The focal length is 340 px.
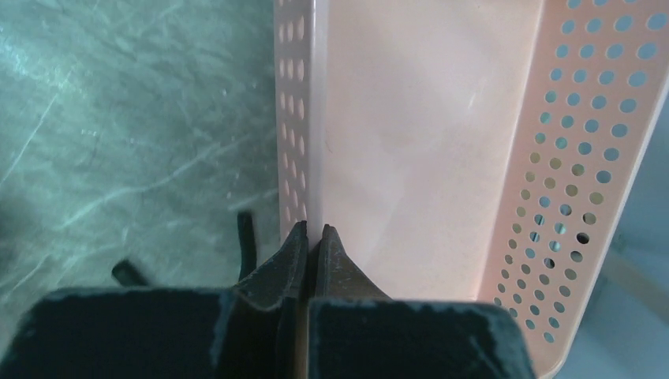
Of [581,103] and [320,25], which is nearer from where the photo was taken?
[320,25]

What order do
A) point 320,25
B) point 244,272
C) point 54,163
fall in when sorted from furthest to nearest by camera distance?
point 244,272 > point 54,163 > point 320,25

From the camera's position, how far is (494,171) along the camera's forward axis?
0.858 ft

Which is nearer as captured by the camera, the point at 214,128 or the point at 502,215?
the point at 214,128

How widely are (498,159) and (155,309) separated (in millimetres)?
269

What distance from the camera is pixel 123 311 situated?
0.108ft

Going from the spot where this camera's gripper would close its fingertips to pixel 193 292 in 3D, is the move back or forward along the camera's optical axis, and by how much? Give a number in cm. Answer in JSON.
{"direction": "back", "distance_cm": 11.5}

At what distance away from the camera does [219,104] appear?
0.778ft

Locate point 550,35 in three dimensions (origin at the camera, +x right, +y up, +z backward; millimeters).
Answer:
(146, 105, -227)

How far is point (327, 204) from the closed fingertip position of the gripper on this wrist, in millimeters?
65

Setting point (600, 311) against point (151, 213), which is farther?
point (600, 311)

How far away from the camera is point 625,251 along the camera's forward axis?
0.731 metres

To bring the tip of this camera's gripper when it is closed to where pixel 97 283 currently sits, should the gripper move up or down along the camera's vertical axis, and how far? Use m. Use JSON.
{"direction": "down", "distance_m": 0.043}

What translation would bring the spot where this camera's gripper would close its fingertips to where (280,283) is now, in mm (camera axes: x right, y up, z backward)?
(-7, -5, 67)

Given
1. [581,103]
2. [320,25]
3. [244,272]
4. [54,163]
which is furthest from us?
[244,272]

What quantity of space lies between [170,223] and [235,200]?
0.048 metres

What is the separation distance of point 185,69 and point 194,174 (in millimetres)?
70

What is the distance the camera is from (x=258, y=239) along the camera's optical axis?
27.7cm

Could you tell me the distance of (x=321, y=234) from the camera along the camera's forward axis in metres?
0.127

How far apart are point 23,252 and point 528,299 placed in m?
0.349

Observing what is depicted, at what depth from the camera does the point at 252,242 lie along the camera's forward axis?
0.887 ft

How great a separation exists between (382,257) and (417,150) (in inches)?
3.14

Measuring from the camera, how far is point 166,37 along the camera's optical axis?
211 millimetres

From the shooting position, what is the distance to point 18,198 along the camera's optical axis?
0.193m

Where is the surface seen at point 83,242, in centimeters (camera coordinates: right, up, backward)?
(-15.9, -3.2, -21.4)

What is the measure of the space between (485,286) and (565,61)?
186 mm

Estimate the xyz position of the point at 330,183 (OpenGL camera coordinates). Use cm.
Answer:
(-0.2, 0.5, -21.0)
